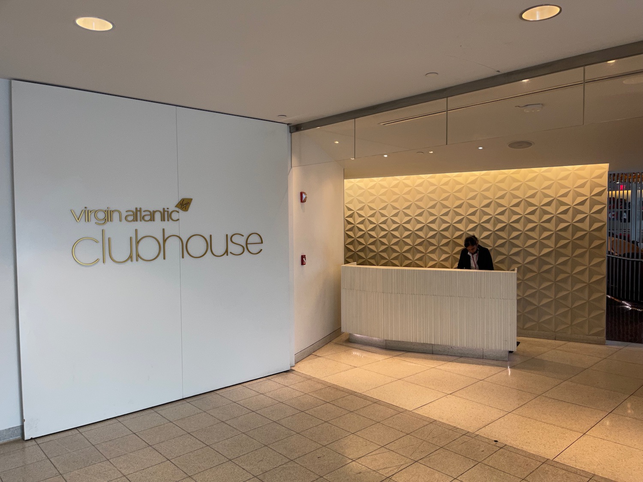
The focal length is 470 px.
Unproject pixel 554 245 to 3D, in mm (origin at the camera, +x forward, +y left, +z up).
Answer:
(7551, -3779, -69)

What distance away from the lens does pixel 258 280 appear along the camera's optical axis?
591 cm

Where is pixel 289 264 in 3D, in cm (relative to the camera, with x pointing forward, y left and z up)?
(634, 43, -32)

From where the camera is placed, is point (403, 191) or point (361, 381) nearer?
point (361, 381)

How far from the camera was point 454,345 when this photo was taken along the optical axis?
6656 mm

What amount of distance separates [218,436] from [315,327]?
9.75 ft

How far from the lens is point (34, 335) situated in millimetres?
4340

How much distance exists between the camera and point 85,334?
15.1 ft

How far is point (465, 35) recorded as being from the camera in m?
3.39

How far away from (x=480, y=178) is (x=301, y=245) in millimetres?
3521

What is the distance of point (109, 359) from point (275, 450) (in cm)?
201

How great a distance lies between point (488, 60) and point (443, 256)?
4.95 meters

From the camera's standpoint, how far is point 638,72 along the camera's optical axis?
12.0 ft

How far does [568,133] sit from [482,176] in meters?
2.64

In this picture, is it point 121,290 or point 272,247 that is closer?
point 121,290

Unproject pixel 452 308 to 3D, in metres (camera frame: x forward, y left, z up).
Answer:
(6.65, -1.86, -0.97)

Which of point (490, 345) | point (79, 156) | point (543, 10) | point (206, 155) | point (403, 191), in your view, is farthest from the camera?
point (403, 191)

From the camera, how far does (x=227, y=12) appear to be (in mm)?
2955

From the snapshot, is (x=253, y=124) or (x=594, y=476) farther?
(x=253, y=124)

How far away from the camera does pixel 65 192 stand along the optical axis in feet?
14.7

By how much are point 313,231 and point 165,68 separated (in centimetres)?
355

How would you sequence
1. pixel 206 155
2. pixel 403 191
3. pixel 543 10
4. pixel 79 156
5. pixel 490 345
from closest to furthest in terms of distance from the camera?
pixel 543 10
pixel 79 156
pixel 206 155
pixel 490 345
pixel 403 191

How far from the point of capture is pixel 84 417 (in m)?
4.59
